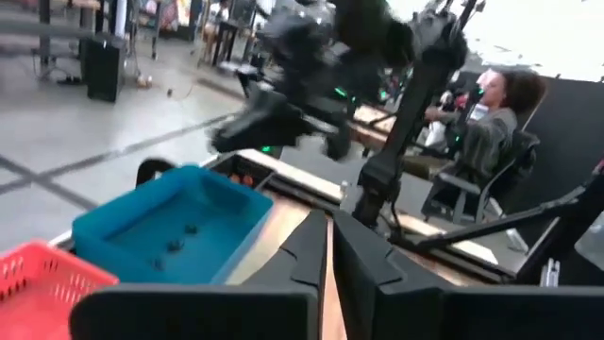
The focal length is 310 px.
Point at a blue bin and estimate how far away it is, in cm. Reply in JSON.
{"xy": [173, 232], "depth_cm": 48.9}
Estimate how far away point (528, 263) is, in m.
0.628
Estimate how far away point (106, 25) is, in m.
3.622
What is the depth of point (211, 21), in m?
5.304
